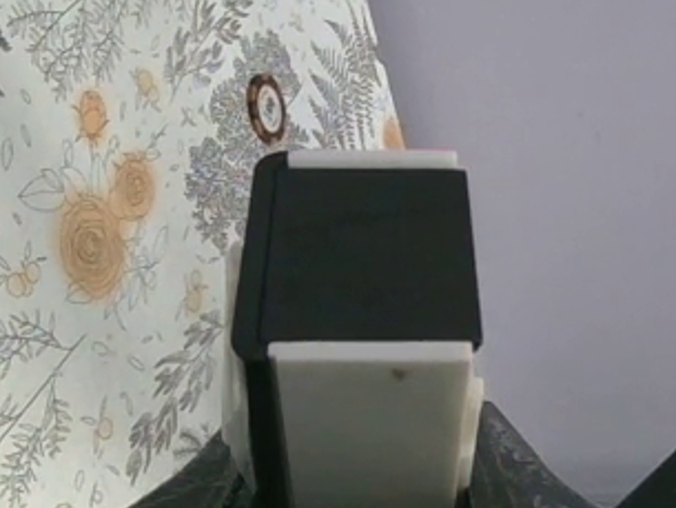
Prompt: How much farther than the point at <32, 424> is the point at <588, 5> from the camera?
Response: 31.3 centimeters.

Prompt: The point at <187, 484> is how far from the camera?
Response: 10.2 centimeters.

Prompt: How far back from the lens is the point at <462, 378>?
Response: 8.9 centimeters.

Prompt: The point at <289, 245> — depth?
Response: 9.6 centimeters.

